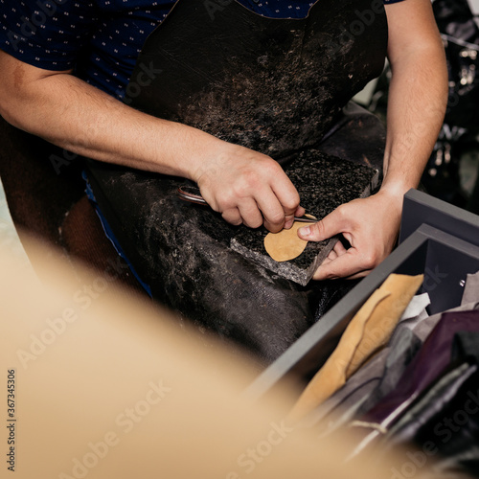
Question: what's the real distance the tan leather oval piece located at (285, 243) to the tan leather swatch located at (358, 341)
Answer: Approx. 0.289 m

Question: What's the depth of the tan leather swatch located at (358, 341) in this frame?
Answer: Approx. 0.764 m

